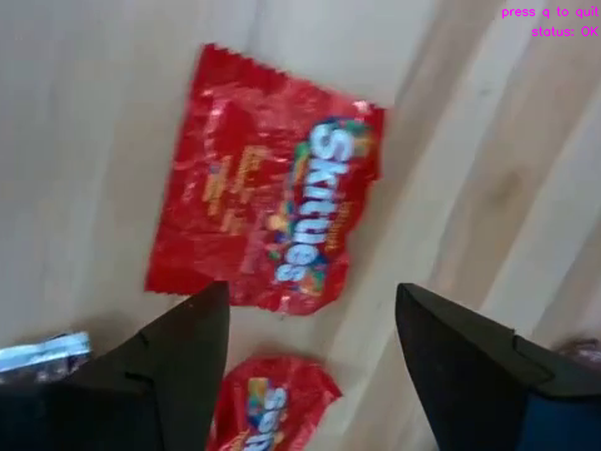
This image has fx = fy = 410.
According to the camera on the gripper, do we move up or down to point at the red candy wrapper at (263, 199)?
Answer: up
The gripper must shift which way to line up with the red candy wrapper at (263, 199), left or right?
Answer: left
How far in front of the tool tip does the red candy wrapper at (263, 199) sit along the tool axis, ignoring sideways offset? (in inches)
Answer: approx. 1.3 inches
